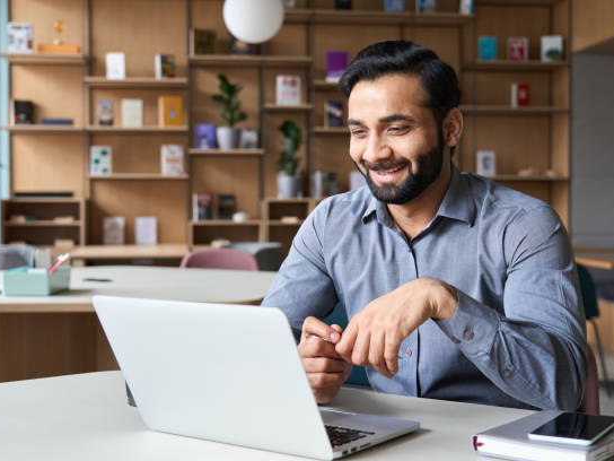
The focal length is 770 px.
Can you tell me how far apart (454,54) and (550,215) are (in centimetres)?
538

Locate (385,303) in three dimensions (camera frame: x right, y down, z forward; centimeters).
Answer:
(12, 11, 116)

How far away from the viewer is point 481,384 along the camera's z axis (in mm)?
1557

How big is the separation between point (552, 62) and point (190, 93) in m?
3.04

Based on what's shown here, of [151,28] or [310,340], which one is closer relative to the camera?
[310,340]

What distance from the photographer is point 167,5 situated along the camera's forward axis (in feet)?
21.0

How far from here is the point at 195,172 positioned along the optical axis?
648 cm

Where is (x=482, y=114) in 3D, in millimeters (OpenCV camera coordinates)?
(1535, -1012, 6743)

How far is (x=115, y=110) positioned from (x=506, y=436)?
5.80 metres

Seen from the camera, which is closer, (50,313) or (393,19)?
(50,313)

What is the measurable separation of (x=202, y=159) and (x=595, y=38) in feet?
11.0

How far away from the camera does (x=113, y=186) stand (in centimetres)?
643

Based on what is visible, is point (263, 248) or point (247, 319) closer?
point (247, 319)

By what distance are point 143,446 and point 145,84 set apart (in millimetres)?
5401

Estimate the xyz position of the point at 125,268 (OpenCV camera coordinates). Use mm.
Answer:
(-895, 187, 3790)

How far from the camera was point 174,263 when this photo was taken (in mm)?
5947

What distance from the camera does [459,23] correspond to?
21.3ft

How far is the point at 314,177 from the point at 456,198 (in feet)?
15.7

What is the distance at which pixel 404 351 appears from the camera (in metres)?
1.60

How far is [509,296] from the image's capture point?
1.45m

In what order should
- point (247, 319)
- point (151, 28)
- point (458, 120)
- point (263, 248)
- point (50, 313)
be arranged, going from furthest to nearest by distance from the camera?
point (151, 28), point (263, 248), point (50, 313), point (458, 120), point (247, 319)

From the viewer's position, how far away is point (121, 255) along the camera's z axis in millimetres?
5370

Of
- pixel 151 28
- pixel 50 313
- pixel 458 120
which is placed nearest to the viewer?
pixel 458 120
